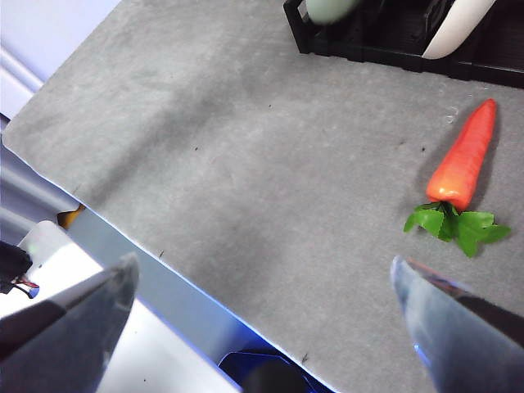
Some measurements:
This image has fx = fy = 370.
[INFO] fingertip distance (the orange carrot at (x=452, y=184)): 261 mm
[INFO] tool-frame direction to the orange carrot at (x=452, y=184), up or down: down
